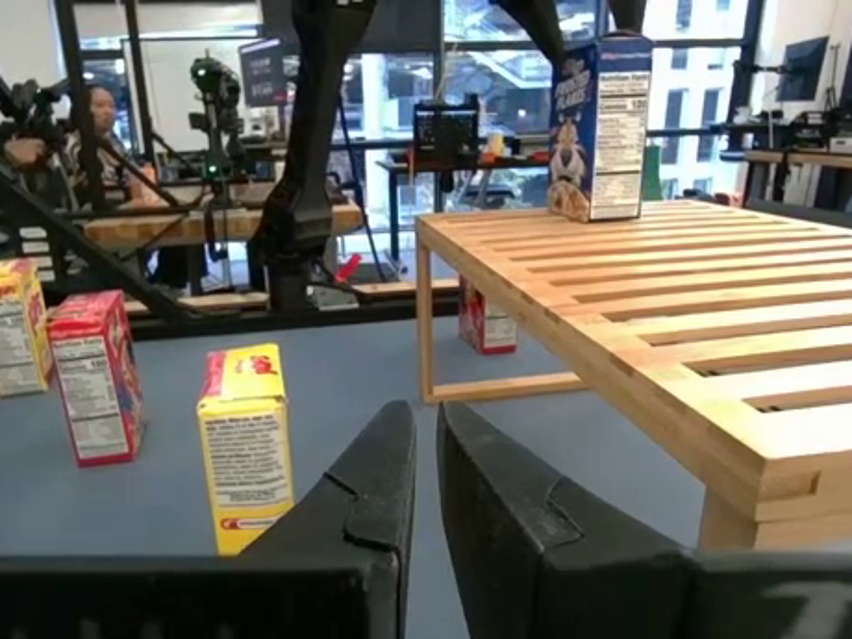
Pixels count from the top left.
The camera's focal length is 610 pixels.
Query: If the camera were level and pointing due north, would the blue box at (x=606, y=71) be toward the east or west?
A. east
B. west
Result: A
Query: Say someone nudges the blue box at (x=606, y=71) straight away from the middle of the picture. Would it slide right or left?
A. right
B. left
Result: A
